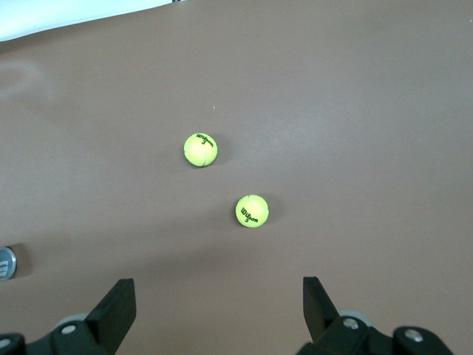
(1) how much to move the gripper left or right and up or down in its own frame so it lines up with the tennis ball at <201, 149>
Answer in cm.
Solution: The sideways and vertical offset from the gripper's axis to the tennis ball at <201, 149> is 5.8 cm left and 7.0 cm up.
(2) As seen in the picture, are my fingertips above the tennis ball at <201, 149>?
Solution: No.
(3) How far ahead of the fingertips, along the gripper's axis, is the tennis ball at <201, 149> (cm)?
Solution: 41.6 cm.
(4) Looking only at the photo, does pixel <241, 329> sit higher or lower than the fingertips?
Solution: Pixel <241, 329> is lower in the photo.
